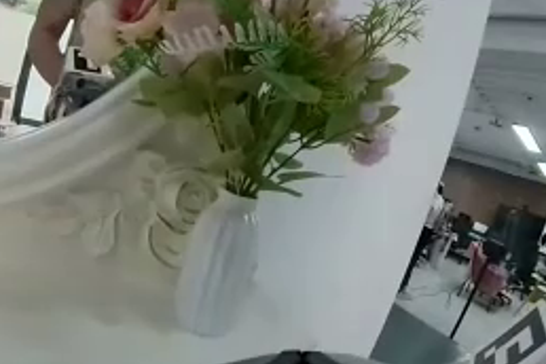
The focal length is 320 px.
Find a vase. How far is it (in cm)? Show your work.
Pixel: (214, 265)
Endpoints: (182, 256), (254, 272)
Size in the image = sqrt((254 - 182)^2 + (272 - 256)^2) = 74 px
Real size: about 5.9 cm
Distance = focal length * real size / size in the image = 320 * 5.9 / 74 = 25.5 cm
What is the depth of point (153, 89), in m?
0.169
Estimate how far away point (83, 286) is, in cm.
25.2
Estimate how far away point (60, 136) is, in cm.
21.6
